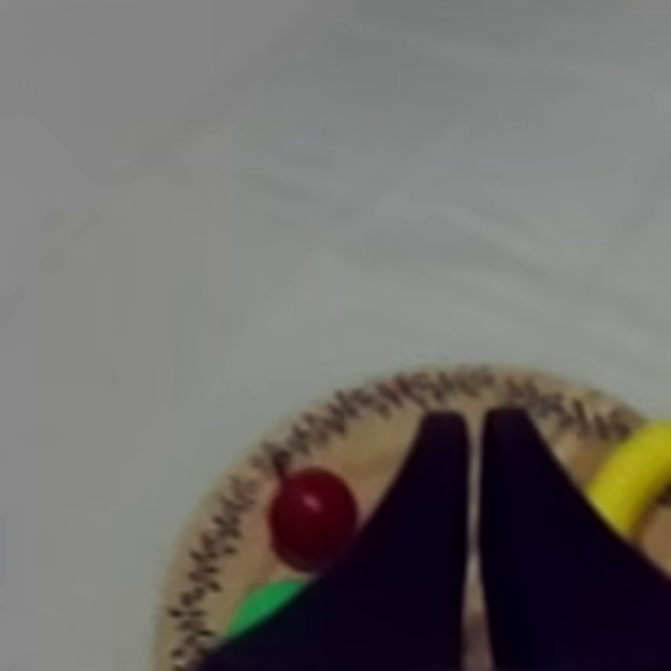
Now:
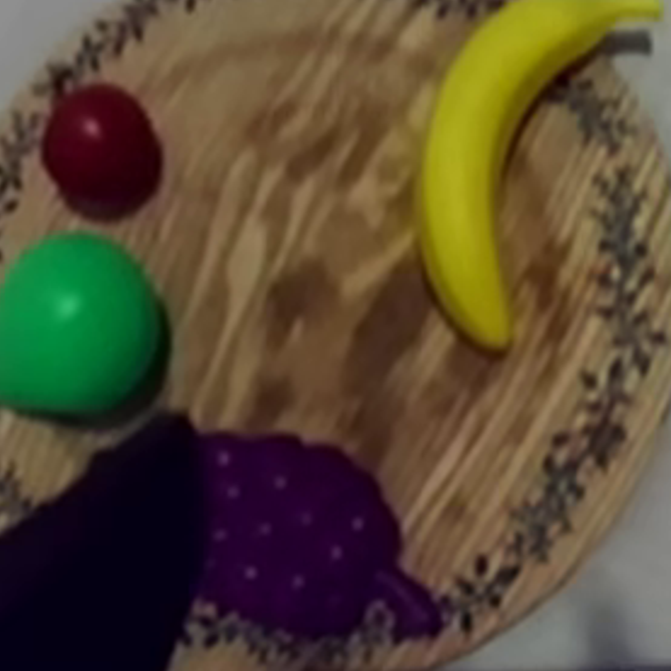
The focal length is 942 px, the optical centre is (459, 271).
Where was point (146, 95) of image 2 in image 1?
[352, 480]
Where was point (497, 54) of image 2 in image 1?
[628, 470]
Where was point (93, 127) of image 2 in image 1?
[313, 502]
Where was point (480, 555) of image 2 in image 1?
out of view
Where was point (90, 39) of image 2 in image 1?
[299, 428]
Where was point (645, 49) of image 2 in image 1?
out of view
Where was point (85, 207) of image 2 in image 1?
[295, 560]
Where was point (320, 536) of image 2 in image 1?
out of view
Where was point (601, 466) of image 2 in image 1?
out of view
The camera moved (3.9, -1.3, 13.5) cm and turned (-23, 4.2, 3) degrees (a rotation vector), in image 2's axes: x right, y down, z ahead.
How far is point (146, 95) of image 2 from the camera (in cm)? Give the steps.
In image 1: (352, 480)
Lens distortion: too large to triangulate
Depth ~ 41.9 cm
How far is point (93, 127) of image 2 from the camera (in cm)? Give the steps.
In image 1: (313, 502)
Lens distortion: too large to triangulate
Depth ~ 36.7 cm
